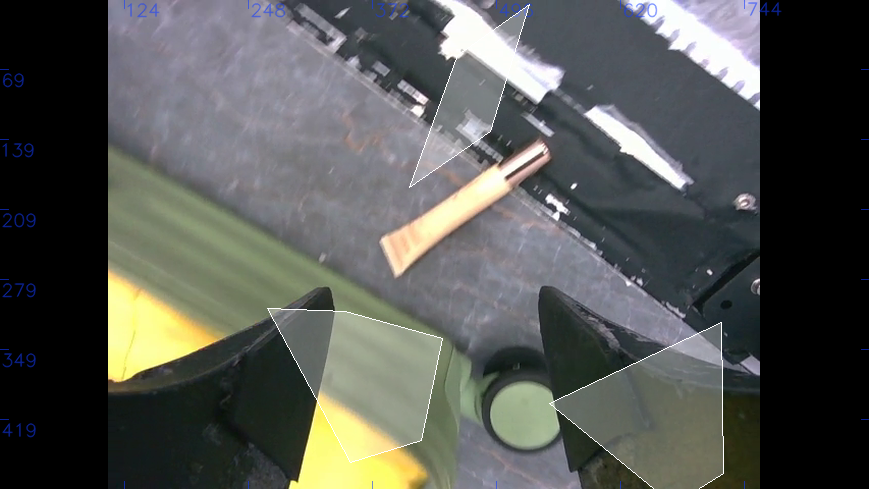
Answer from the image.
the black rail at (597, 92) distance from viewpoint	22.3 cm
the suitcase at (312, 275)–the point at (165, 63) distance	17.9 cm
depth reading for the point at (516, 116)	23.9 cm
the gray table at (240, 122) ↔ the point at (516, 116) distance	18.9 cm
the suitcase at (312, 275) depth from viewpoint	28.0 cm
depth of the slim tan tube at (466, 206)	24.5 cm
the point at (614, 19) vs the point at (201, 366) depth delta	13.2 cm
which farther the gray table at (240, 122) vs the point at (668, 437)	the gray table at (240, 122)
